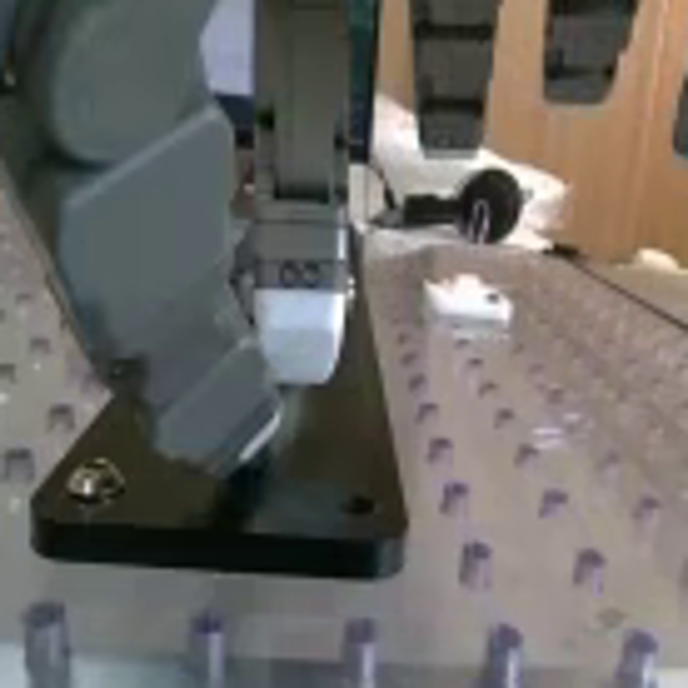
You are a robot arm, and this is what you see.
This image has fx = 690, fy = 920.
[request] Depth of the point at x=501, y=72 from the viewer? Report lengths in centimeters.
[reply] 262.9 cm
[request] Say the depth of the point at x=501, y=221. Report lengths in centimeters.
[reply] 113.2 cm
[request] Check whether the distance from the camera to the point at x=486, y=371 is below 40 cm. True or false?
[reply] true
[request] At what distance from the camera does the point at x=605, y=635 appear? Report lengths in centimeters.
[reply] 11.8 cm
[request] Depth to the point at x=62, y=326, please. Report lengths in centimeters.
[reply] 24.8 cm
